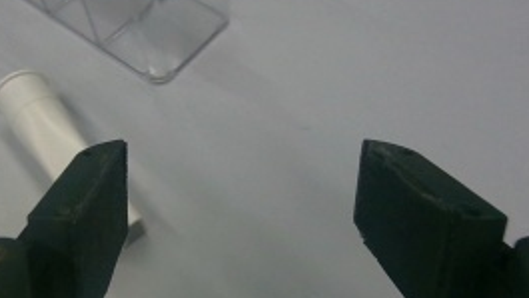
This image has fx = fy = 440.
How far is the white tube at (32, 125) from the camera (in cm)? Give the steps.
Real size ≈ 2.3 cm
Edge pixels: (16, 137), (62, 105)
Size in pixels = √((62 - 16)² + (137 - 105)²) = 56 px
Distance = focal length · real size / size in pixels = 440 · 2.3 / 56 = 18.1 cm
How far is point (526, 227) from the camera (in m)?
0.171
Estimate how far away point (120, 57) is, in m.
0.216
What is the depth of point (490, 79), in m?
0.207
